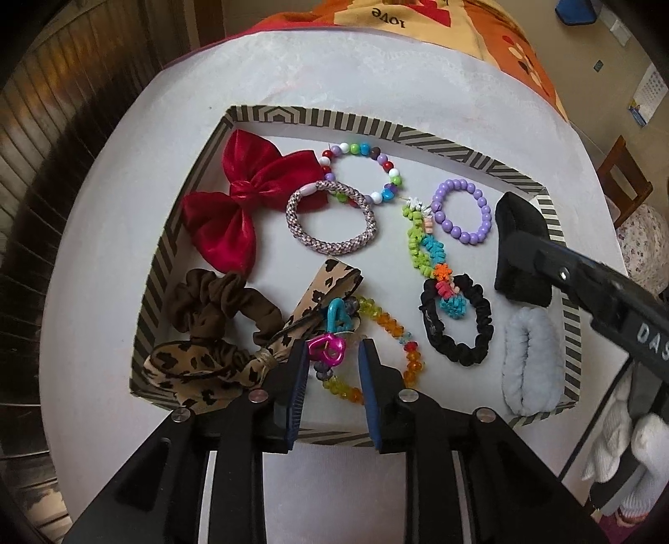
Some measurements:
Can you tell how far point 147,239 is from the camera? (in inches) Around 6.3 in.
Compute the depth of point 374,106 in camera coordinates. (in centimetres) Point 374,106 sits about 22.6 cm away.
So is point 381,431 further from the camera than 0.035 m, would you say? yep
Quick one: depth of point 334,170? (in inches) About 7.8 in from the camera.
